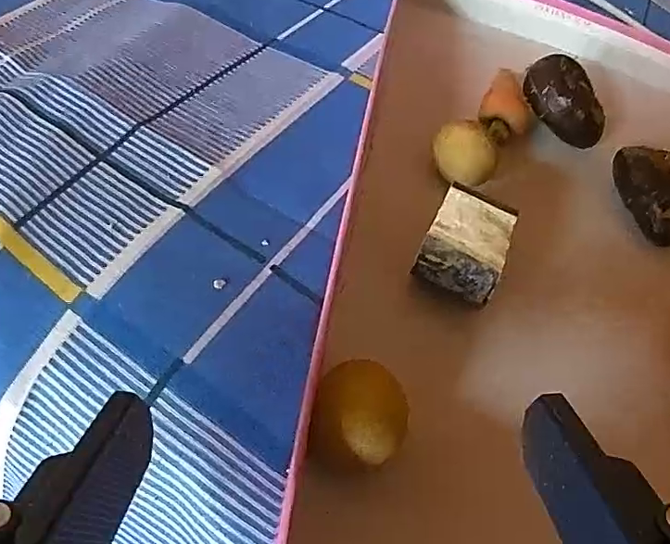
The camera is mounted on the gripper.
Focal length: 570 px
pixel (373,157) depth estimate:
21 cm.
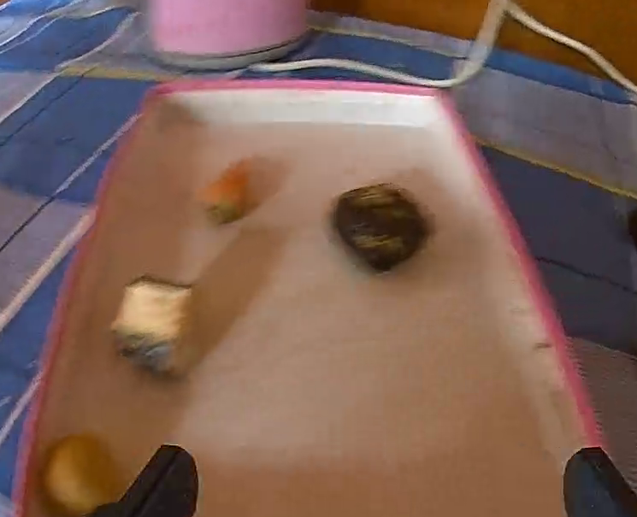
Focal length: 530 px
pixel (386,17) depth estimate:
52 cm.
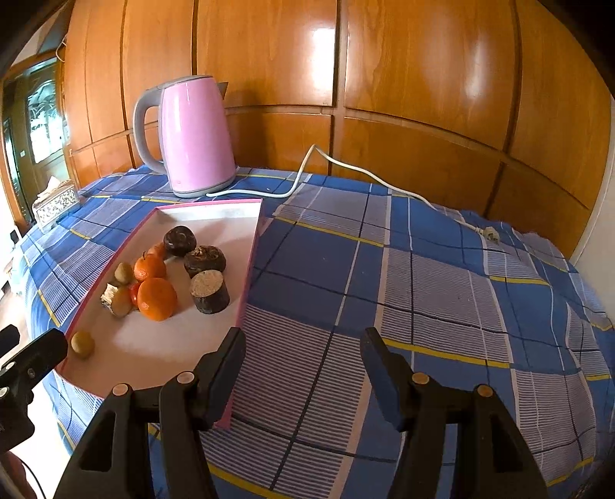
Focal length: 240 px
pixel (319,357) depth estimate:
18 cm.
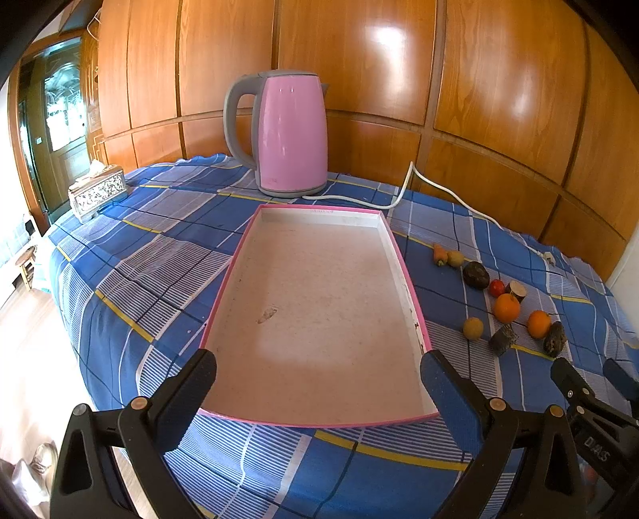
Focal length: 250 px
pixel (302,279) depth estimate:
27 cm.
